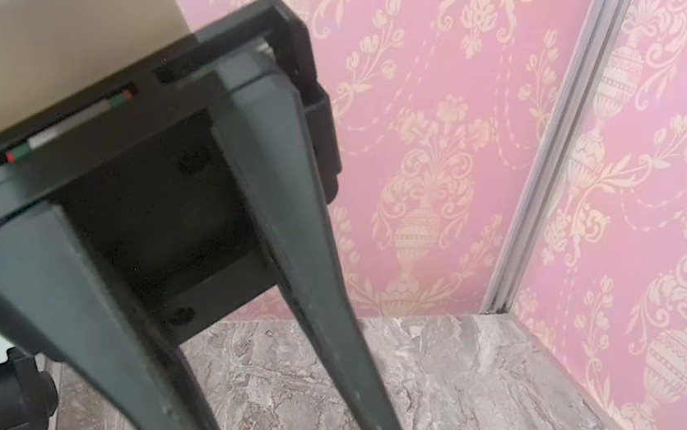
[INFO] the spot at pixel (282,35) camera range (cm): 14.7
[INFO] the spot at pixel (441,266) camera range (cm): 96.9
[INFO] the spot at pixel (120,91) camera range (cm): 13.8
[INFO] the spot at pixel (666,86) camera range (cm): 77.7
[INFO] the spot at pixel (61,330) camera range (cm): 10.7
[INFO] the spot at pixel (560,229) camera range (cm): 93.1
